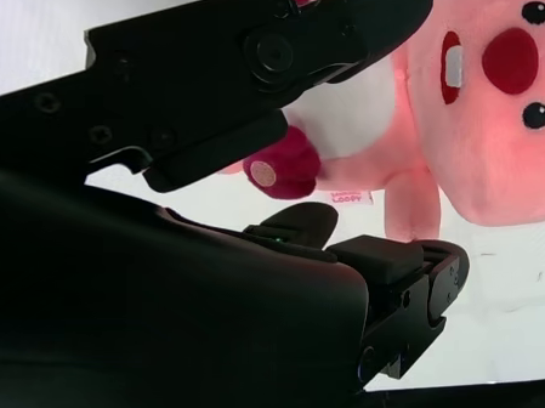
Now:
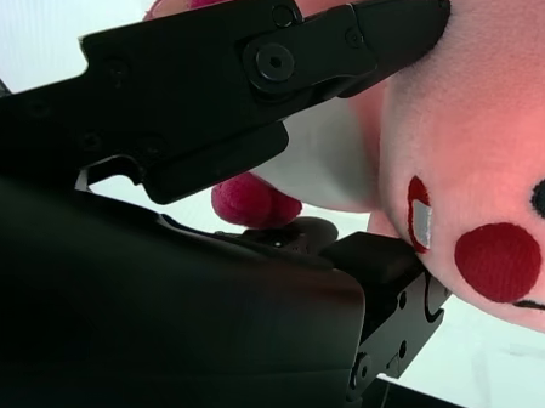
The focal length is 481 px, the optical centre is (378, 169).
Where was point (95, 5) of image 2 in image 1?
hidden
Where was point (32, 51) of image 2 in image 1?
hidden
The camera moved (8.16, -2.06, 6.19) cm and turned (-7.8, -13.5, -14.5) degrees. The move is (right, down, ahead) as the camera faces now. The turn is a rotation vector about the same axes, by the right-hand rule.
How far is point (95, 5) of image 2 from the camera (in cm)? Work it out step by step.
Match in image 1: hidden, so can't triangulate
Depth by eye ≈ 25.4 cm
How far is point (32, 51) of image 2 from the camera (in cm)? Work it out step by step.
Match in image 1: hidden, so can't triangulate
Depth by eye ≈ 30.9 cm
